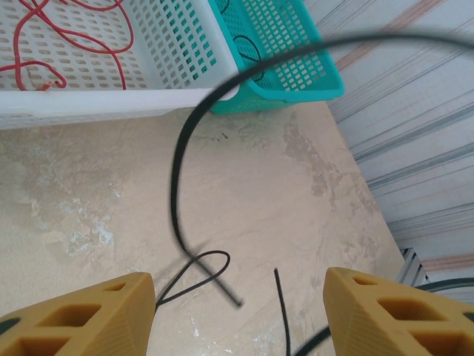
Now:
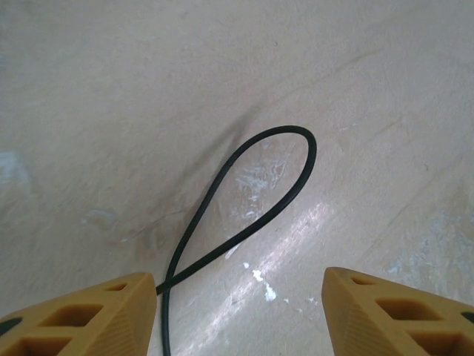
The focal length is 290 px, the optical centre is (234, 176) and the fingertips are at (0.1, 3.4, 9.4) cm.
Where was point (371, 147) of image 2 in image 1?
[251, 272]
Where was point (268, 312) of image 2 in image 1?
[193, 343]
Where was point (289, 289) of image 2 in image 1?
[205, 333]
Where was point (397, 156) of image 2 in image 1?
[262, 280]
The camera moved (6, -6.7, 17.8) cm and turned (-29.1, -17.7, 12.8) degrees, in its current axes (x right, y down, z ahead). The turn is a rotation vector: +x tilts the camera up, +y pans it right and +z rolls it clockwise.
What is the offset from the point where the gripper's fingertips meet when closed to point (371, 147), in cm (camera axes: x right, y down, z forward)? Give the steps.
Same point in image 1: (251, 272)
Lens distortion: small
With the camera's turn undone = (251, 272) rotated by (29.1, 17.7, -12.8) degrees = (350, 105)
Shift in y = 105 − 147 = -42 px
Pixels from centre = 105 − 176 = -71 px
Depth = (focal length × move down − pixels from centre × move ahead) ÷ shift = (290 × (-6.7) − (-71) × 17.8) ÷ (-42) = (-1943 − (-1263.8)) ÷ (-42) = -679.2 ÷ (-42) = 16.2 cm
Right of the camera = (x − centre x) × depth ÷ focal length = (371 − 234) × 16.2 ÷ 290 = 7.7 cm
Down from the camera = (y − centre y) × depth ÷ focal length = (147 − 176) × 16.2 ÷ 290 = -1.6 cm
From the fingertips = (right, down, depth) − fingertips = (7.7, -1.6, 16.2) − (0.1, 3.4, 9.4) = (7.6, -5.0, 6.8) cm
Between the fingers? no
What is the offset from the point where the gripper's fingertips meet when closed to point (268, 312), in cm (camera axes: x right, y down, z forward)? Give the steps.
Same point in image 1: (193, 343)
Lens distortion: small
With the camera's turn undone = (193, 343) rotated by (29.1, 17.7, -12.8) degrees = (302, 176)
Shift in y = 176 − 312 = -136 px
Pixels from centre = 176 − 176 = 0 px
Depth = (focal length × move down − pixels from centre × move ahead) ÷ shift = (290 × (-6.7) − 0 × 17.8) ÷ (-136) = (-1943 − 0) ÷ (-136) = -1943 ÷ (-136) = 14.3 cm
Right of the camera = (x − centre x) × depth ÷ focal length = (268 − 234) × 14.3 ÷ 290 = 1.7 cm
Down from the camera = (y − centre y) × depth ÷ focal length = (312 − 176) × 14.3 ÷ 290 = 6.7 cm
From the fingertips = (right, down, depth) − fingertips = (1.7, 6.7, 14.3) − (0.1, 3.4, 9.4) = (1.6, 3.3, 4.9) cm
Between the fingers? no
